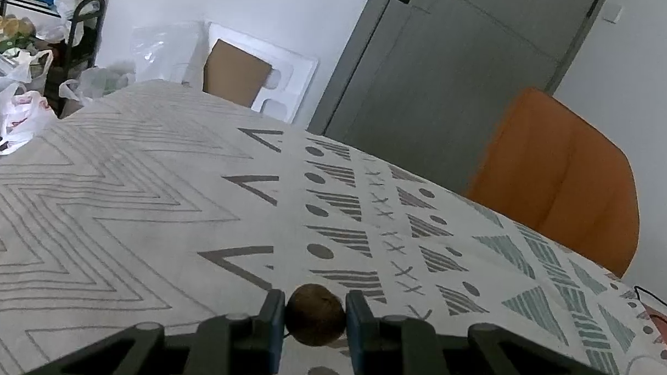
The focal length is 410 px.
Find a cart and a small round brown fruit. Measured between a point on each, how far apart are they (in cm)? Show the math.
Cart: at (76, 31), depth ≈ 130.5 cm
Small round brown fruit: at (316, 313), depth ≈ 13.2 cm
Offset in the image plane ≈ 120.0 cm
Depth offset = 130.5 - 13.2 = 117.3 cm
Total distance = √(offset in the image plane² + depth offset²) = √(120.0² + 117.3²) = 167.8 cm
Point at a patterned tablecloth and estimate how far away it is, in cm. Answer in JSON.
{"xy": [102, 230], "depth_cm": 20.4}
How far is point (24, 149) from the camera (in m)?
0.23
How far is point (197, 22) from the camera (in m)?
1.40
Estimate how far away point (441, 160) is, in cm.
174.8
